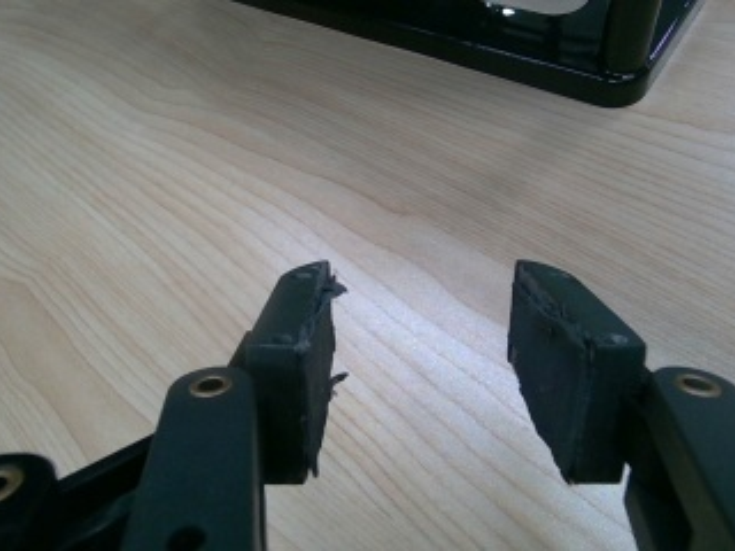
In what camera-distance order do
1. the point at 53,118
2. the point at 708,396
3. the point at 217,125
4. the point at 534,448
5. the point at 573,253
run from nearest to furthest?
the point at 708,396
the point at 534,448
the point at 573,253
the point at 217,125
the point at 53,118

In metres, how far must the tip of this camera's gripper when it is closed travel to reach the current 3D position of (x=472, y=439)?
0.06

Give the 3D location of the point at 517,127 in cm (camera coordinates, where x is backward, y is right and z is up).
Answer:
(-19.7, 6.0, 5.9)

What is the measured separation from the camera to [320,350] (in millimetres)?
87

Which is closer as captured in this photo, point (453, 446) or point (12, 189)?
point (453, 446)

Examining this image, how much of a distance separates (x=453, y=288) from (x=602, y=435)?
97 millimetres

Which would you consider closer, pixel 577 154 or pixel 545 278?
pixel 545 278

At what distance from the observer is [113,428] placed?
6.98 inches

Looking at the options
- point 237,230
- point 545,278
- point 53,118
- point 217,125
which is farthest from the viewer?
point 53,118

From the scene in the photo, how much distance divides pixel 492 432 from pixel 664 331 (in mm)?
60

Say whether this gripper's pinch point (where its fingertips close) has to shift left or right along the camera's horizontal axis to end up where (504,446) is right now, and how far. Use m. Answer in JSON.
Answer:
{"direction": "right", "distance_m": 0.027}

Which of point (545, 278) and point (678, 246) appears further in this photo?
point (678, 246)

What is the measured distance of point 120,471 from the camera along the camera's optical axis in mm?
67

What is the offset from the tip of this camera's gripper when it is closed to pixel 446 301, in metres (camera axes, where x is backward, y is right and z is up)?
(-0.056, 0.015, 0.000)

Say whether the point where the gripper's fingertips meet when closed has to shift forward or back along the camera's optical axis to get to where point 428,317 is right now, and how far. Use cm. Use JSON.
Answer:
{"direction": "forward", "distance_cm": 5.5}

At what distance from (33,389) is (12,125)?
17.5cm

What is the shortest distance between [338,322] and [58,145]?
0.20 metres

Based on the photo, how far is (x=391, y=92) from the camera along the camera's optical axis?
8.82 inches

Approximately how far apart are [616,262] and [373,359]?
0.09 meters

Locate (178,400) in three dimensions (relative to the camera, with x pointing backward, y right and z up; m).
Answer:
(-0.069, -0.026, -0.017)

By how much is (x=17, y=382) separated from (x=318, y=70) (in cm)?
18.8

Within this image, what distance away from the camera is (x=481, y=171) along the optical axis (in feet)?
0.63

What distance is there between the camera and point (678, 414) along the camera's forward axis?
0.202 feet

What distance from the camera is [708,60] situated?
190 millimetres

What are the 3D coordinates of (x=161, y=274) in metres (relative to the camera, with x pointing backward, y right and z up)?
(-0.206, -0.084, 0.000)

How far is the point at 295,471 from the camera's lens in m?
0.08

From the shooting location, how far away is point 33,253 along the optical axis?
23.2 cm
